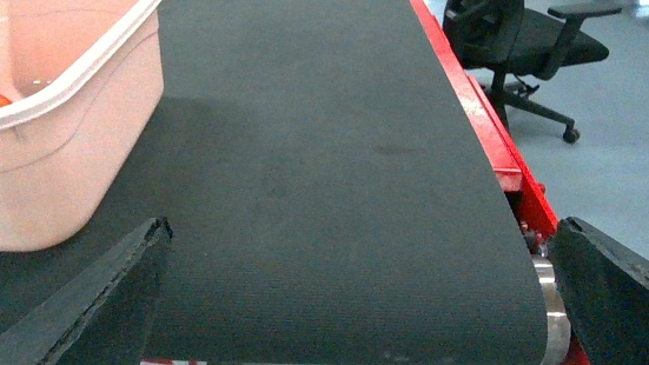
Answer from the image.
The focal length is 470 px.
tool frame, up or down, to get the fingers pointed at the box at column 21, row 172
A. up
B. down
B

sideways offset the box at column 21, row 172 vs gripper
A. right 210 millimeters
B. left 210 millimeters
B

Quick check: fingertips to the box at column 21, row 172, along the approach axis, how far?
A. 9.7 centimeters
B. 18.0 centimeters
B

